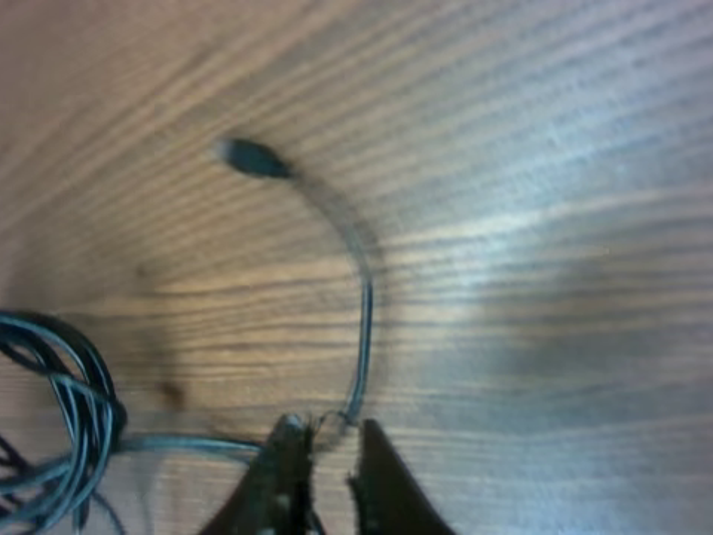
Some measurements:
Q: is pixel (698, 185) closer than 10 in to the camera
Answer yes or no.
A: Yes
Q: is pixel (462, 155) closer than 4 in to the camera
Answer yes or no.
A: No
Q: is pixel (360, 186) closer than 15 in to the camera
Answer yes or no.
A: Yes
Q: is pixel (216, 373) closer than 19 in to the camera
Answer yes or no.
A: Yes
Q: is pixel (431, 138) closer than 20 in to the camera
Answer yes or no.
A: Yes
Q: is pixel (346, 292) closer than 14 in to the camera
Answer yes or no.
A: Yes
